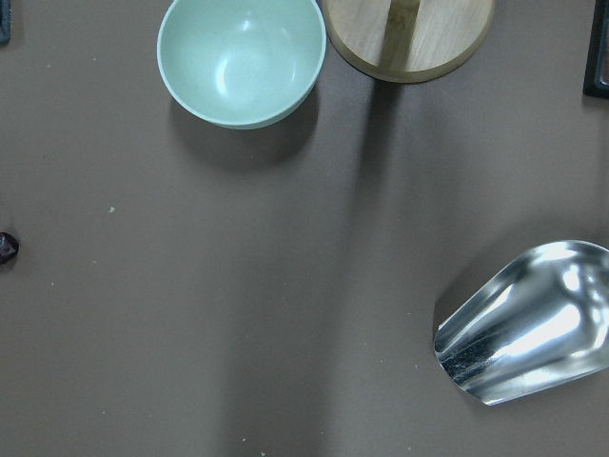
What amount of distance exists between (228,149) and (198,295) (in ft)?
0.431

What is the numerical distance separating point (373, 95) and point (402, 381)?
9.53 inches

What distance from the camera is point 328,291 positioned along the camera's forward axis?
368mm

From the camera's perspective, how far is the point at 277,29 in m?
0.384

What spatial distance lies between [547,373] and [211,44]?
379 millimetres

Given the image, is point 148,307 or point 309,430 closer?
point 309,430

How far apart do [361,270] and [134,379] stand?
0.700 ft

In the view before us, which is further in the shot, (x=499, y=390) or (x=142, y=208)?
(x=142, y=208)

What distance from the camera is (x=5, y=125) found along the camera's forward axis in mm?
415

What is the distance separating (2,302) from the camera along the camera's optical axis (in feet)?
1.291

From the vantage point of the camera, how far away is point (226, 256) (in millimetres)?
380

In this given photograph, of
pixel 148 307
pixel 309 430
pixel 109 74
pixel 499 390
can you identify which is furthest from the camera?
pixel 109 74

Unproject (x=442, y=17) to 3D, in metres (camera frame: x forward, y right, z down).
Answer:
(0.377, 0.117, -0.180)

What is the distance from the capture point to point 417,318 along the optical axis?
1.178ft

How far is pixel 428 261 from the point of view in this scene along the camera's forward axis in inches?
14.33

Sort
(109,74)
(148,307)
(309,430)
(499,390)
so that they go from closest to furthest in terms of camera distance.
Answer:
(499,390), (309,430), (148,307), (109,74)

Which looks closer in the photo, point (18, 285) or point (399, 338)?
point (399, 338)

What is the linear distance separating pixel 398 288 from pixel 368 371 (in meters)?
0.072

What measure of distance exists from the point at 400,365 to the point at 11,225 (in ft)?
1.202

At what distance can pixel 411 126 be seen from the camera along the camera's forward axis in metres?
0.379

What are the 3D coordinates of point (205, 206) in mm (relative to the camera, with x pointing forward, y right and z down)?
(387, -89, -18)

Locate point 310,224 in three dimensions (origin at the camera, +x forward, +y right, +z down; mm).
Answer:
(377, 4, -2)

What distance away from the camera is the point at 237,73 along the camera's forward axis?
391mm
